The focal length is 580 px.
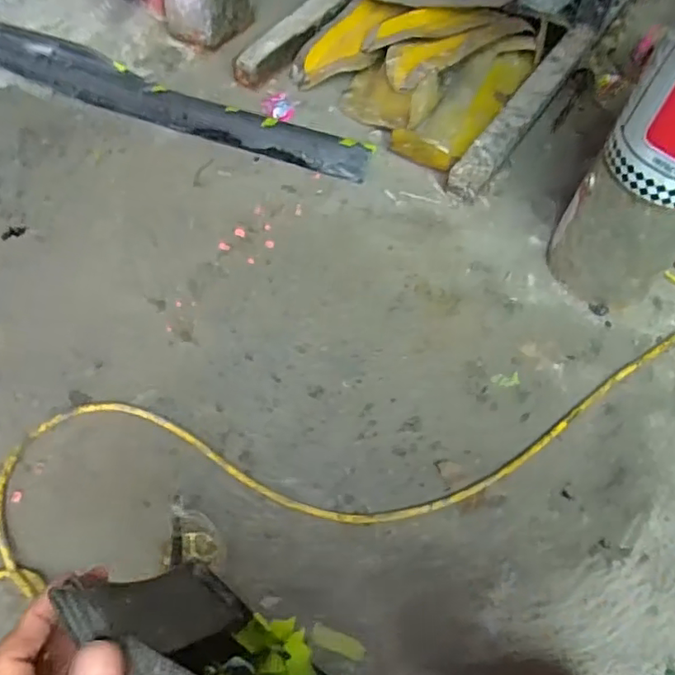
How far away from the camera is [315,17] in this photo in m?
1.130

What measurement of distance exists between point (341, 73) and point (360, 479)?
2.542 ft

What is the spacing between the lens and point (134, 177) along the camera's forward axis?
0.972 m

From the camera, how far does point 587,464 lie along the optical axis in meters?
0.742

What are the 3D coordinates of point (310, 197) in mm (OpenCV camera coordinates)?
(-44, -230, 955)

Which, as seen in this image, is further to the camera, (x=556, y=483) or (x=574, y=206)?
(x=574, y=206)

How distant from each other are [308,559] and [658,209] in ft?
1.926

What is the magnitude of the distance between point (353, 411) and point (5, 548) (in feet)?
1.435

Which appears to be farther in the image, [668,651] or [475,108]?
[475,108]

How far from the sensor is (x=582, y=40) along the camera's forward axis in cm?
109.5

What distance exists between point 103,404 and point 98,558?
0.623ft

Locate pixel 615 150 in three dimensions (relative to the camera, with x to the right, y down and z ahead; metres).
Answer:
(0.340, -0.228, 0.709)

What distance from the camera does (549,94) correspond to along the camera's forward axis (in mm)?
1048

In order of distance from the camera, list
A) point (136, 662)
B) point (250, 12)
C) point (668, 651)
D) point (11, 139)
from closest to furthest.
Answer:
point (136, 662), point (668, 651), point (11, 139), point (250, 12)

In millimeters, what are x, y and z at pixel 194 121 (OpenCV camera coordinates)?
(-254, -383, 1033)

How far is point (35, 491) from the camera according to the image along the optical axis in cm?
69.9

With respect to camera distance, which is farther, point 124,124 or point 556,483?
point 124,124

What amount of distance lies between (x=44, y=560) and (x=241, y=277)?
0.445 meters

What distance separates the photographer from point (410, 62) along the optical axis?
1.023m

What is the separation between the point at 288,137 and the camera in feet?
3.349

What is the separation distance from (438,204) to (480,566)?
1.879 feet

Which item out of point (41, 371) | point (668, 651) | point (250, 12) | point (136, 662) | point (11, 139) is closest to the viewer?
point (136, 662)

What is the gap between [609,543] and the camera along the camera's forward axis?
0.699 m
